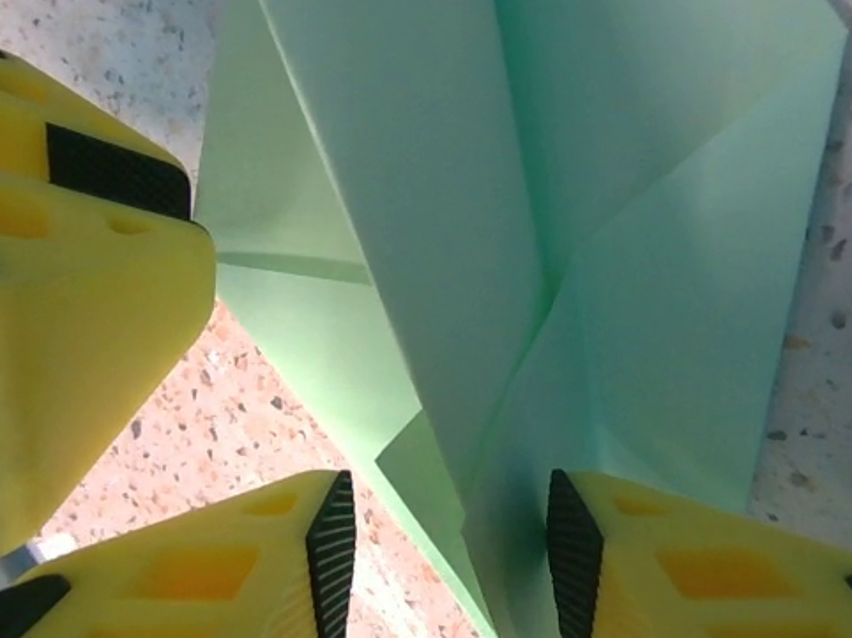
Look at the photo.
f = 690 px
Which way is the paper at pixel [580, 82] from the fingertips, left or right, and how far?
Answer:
right 1.9 cm
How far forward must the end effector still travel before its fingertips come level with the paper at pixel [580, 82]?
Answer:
3.5 cm
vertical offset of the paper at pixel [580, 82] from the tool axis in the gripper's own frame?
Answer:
up 4.9 cm
